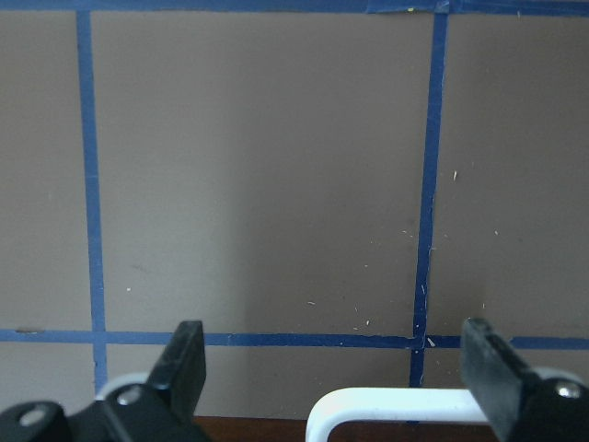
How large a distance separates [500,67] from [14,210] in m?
0.356

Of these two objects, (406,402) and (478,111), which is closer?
(406,402)

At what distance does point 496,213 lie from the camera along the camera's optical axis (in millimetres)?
307

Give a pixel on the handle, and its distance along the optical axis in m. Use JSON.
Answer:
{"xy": [395, 397], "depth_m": 0.173}

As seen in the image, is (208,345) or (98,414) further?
(208,345)

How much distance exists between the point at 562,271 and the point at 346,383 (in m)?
0.179

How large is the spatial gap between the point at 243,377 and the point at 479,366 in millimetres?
234

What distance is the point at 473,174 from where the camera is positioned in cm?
30.3

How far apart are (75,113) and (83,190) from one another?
5.3 cm

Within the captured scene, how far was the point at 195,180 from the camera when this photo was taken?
30.5 centimetres

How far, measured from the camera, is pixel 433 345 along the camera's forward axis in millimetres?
321

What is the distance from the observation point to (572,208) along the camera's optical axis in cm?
30.6

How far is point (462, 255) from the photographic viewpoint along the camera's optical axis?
0.311m

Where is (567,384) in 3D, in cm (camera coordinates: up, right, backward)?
(-3.7, 6.0, -9.6)

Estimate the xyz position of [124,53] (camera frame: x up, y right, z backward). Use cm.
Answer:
(11.3, -12.1, -29.3)

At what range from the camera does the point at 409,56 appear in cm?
29.2

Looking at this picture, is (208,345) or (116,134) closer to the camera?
(116,134)

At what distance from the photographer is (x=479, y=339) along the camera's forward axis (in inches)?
4.99
